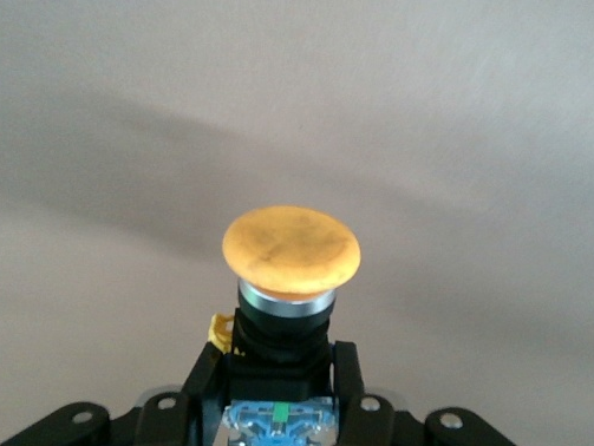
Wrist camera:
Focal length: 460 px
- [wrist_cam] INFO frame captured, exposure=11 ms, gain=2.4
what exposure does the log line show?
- 11 ms
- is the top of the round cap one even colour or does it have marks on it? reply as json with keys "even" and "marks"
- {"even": false, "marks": "faint darker smudges"}
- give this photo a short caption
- rounded orange-yellow cap on a black mount
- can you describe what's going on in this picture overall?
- a black mechanical part with arms spreading to both sides sticks up from the bottom of the frame, topped by a rounded orange-yellow cap above a silvery ring. there's a see-through blue piece with a bit of green in the middle below it. behind it is a plain greyish surface with soft shadows across it.
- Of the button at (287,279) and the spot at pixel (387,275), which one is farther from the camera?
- The spot at pixel (387,275)
